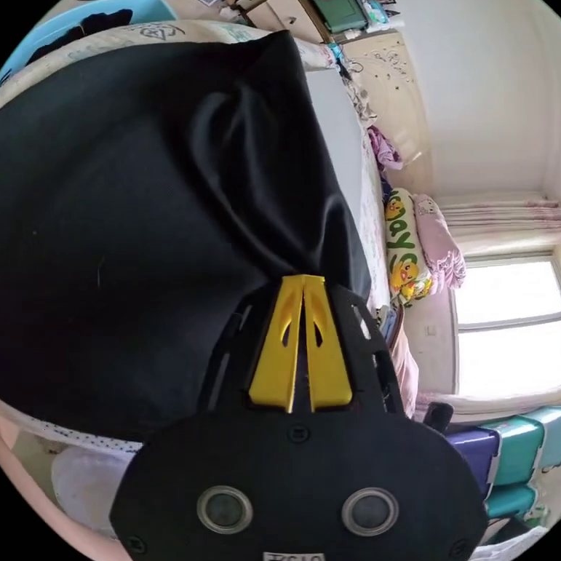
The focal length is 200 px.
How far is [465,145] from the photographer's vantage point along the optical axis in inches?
47.96

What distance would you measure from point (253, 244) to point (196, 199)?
0.05m

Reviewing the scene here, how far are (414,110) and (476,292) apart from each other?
6.128 ft

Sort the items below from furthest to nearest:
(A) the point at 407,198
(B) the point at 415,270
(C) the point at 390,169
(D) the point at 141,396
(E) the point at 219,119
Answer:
(C) the point at 390,169
(A) the point at 407,198
(B) the point at 415,270
(E) the point at 219,119
(D) the point at 141,396

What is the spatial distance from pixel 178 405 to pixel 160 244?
0.312 ft

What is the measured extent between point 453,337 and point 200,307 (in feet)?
6.23

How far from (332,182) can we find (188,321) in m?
0.16

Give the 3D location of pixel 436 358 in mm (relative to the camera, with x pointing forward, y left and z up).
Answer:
(1248, -1217, -640)

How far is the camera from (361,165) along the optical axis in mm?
753

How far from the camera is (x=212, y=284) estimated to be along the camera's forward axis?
0.434 feet

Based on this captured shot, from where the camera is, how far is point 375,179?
120.6cm

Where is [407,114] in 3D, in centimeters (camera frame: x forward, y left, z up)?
(124.1, -112.2, 153.1)

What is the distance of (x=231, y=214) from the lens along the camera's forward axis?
136 millimetres

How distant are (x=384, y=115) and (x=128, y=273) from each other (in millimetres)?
2171

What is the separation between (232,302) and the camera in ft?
0.47

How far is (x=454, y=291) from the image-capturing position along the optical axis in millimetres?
1426

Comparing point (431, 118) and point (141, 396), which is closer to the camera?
point (141, 396)

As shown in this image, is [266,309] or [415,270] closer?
[266,309]

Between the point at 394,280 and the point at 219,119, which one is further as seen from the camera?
the point at 394,280

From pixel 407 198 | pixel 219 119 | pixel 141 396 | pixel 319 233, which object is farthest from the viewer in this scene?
pixel 407 198

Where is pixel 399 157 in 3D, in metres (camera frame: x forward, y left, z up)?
(1.519, -1.116, 1.186)

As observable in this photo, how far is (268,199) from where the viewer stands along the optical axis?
0.475 ft

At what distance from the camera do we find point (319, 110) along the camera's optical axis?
0.38 metres
